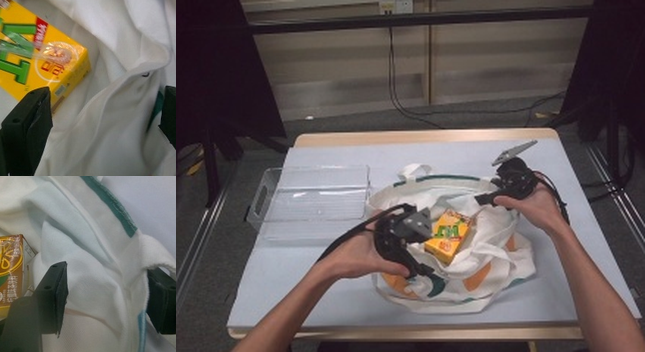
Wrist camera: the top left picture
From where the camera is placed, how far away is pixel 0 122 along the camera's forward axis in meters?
0.180

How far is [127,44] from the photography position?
17.5 cm

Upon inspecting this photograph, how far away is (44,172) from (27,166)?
82mm

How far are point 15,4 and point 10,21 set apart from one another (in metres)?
0.017

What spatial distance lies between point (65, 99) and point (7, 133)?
115mm

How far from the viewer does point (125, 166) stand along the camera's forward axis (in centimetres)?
14.5

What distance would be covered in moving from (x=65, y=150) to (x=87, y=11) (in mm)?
123

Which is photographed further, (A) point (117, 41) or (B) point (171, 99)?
(A) point (117, 41)

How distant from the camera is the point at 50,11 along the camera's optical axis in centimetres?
20.6

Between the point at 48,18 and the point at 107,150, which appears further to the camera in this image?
the point at 48,18

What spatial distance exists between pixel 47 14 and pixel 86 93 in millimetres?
96

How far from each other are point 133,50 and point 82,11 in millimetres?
58

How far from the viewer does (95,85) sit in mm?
185

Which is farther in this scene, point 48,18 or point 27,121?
point 48,18

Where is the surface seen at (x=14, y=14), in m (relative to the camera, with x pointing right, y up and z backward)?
(-0.063, 0.063, -0.164)

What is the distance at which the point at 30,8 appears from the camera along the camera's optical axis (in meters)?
0.207

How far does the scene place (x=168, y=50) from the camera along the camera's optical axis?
161 millimetres

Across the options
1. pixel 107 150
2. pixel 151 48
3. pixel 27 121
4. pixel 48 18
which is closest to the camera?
pixel 27 121

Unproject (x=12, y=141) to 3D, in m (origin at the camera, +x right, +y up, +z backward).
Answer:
(-0.027, -0.019, -0.068)

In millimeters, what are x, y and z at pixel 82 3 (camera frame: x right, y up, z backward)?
(-5, 77, -175)

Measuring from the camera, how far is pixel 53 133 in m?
0.172

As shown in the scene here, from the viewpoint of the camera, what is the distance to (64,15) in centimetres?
20.4

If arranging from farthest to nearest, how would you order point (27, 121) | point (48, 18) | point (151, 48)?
point (48, 18) → point (151, 48) → point (27, 121)
